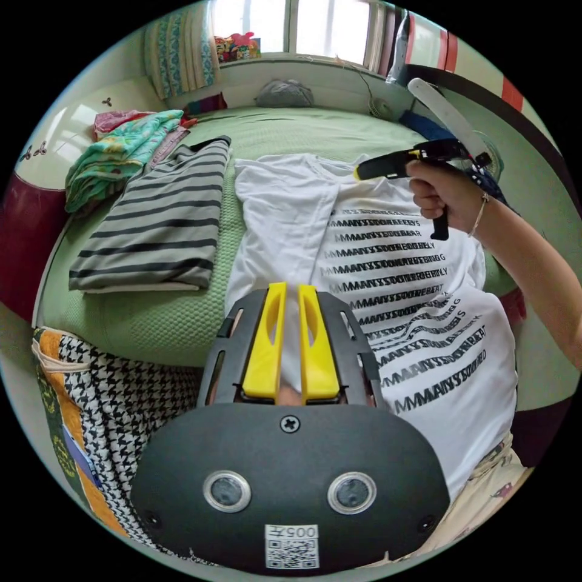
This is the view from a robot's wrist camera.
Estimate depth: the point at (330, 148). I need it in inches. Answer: about 16.3 inches
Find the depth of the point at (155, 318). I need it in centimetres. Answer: about 21.6 centimetres
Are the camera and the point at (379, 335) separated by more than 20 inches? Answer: no
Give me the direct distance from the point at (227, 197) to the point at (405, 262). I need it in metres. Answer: about 0.363 metres
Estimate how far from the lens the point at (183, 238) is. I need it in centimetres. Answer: about 23.6 centimetres
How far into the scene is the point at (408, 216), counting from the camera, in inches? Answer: about 12.1 inches
